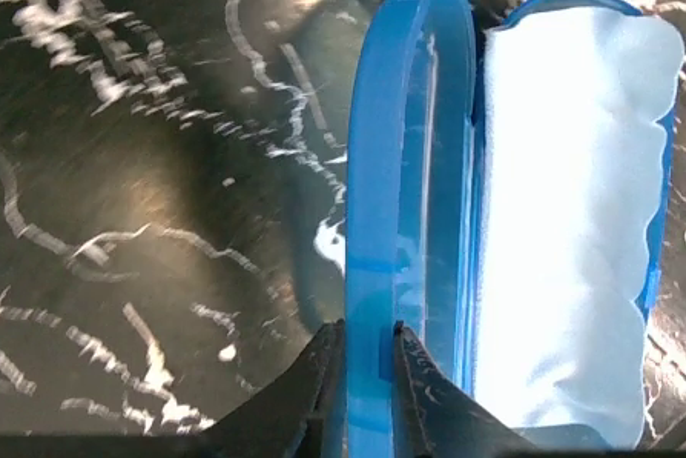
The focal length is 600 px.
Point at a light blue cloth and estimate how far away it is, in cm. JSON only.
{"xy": [579, 79], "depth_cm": 16.3}
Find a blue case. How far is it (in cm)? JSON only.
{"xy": [395, 243], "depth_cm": 12.8}
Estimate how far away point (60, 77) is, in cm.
17.2
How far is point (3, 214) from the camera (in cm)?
18.3
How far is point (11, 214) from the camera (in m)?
0.183
